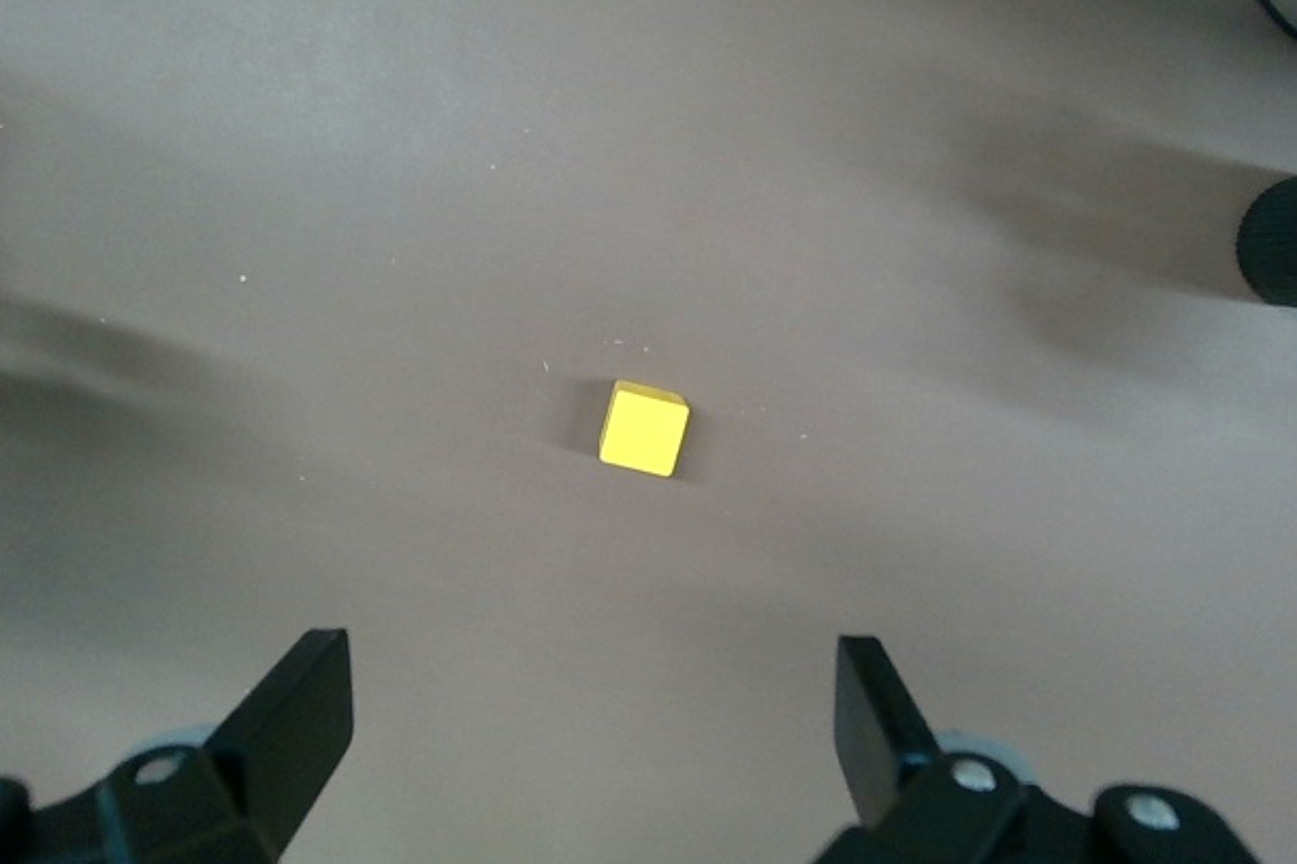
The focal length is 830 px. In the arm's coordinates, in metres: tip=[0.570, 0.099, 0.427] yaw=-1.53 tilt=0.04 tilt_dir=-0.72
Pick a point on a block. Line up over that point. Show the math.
Block: at (645, 427)
Going straight down, the gripper lands at: (618, 395)
Offset right in the image ≈ 0.017 m
Offset up in the image ≈ -0.022 m
Image right, in the arm's axes = (cos(yaw), sin(yaw)) = (cos(-1.53), sin(-1.53)) = (0.041, -0.999)
Image up, in the arm's axes = (-sin(yaw), cos(yaw)) = (0.999, 0.041)
Move = offset right × image right + offset up × image up = 0.017 × (0.041, -0.999) + (-0.022) × (0.999, 0.041) = (-0.021, -0.018) m
New position = tip + move = (0.570, 0.099) + (-0.021, -0.018) = (0.549, 0.081) m
Length of the move = √((-0.021)² + (-0.018)²) = 0.028 m
Lined up to begin with (within 0.02 m)? 0.028 ≥ 0.02, so no
